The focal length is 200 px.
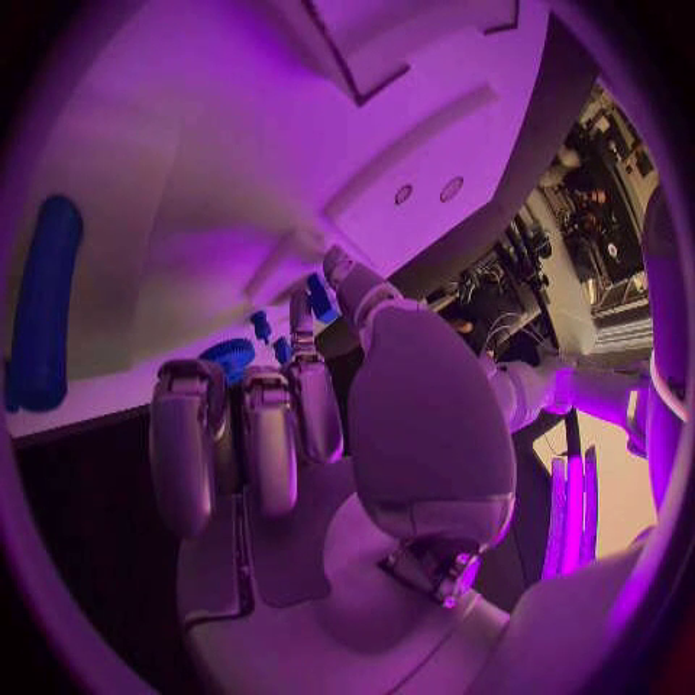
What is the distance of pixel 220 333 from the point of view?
139mm

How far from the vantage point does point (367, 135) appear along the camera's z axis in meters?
0.066

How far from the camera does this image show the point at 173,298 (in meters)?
0.081

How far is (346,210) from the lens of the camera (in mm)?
93

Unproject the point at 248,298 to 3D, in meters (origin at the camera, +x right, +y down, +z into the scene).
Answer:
(-0.065, -0.027, 0.125)

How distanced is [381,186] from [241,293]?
0.099 meters

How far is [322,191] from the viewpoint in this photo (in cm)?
8.4

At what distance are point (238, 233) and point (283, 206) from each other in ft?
0.077

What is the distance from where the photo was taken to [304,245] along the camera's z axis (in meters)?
0.102

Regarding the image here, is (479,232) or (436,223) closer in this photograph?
(436,223)

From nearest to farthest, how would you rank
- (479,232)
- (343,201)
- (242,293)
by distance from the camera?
1. (343,201)
2. (242,293)
3. (479,232)

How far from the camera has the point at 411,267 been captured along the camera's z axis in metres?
0.249

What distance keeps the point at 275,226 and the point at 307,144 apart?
0.124ft

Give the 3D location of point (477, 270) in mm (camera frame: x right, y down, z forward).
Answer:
(858, -397, 1026)

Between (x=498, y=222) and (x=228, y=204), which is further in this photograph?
(x=498, y=222)

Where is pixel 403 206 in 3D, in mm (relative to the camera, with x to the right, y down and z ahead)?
(40, -74, 111)

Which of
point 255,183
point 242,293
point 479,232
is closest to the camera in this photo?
point 255,183

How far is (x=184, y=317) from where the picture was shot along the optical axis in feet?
0.320

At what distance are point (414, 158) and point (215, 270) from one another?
11.4 cm

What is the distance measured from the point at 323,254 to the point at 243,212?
0.188 feet

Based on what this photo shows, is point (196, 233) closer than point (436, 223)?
Yes

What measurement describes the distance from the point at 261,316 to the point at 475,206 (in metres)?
0.242

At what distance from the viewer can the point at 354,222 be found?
0.104 meters
